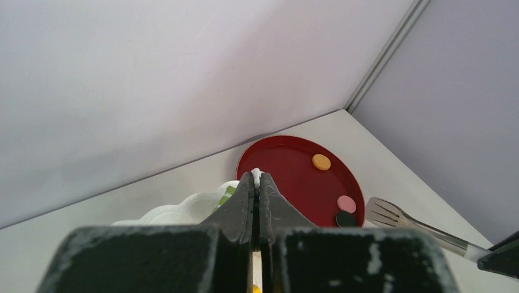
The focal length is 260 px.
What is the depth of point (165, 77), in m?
0.369
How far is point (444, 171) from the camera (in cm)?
75.2
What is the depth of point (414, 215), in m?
0.651
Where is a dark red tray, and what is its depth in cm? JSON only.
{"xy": [312, 187], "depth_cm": 61.2}
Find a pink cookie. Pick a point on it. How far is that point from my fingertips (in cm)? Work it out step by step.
Where the fingertips would meet: pixel (258, 178), depth ≈ 14.9 cm
Pink cookie: pixel (346, 204), depth ≈ 59.9 cm
Ahead = object depth − fingertip depth = 59.9 − 14.9 = 45.0 cm
Right of the fingertips ≈ 19.8 cm
Down from the fingertips ≈ 11.3 cm
Distance = √(ahead² + right² + down²) = √(45.0² + 19.8² + 11.3²) = 50.4 cm
